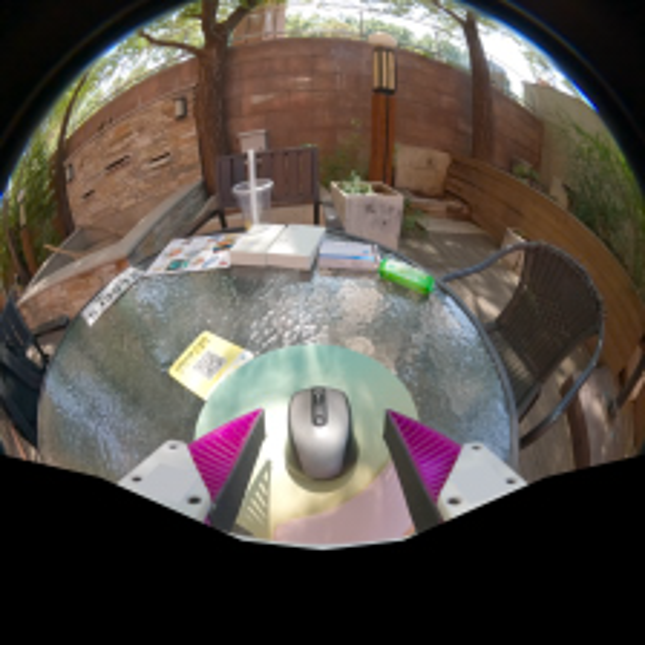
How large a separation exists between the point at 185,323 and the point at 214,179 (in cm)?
295.9

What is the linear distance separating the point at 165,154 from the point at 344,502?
3567mm

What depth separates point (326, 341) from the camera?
312mm

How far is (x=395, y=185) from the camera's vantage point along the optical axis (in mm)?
2976

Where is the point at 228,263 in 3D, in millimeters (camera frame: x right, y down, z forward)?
(-178, -110, 445)

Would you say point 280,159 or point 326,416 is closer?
point 326,416

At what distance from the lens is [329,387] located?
0.860 ft

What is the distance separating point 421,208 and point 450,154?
118.5 cm

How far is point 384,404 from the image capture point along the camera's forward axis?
0.247 metres

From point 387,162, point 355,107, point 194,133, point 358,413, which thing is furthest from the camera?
point 355,107

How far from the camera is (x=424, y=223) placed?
250.6cm

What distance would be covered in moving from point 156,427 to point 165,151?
3408mm

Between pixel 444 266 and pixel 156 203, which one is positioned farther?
pixel 156 203

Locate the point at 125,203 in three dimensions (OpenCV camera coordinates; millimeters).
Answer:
(-2776, -1666, 2354)

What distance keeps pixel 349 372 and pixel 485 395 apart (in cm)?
16.9

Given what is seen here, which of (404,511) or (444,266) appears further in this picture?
(444,266)

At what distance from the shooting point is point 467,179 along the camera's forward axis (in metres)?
2.475

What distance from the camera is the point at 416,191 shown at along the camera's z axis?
3.032 meters

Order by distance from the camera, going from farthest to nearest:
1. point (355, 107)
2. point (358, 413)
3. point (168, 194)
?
point (168, 194)
point (355, 107)
point (358, 413)

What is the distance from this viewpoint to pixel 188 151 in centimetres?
217.9

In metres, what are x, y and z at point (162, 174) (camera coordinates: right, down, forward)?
(-2.052, -1.887, 2.285)

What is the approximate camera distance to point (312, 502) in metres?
0.174

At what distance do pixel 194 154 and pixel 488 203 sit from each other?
3.573 metres
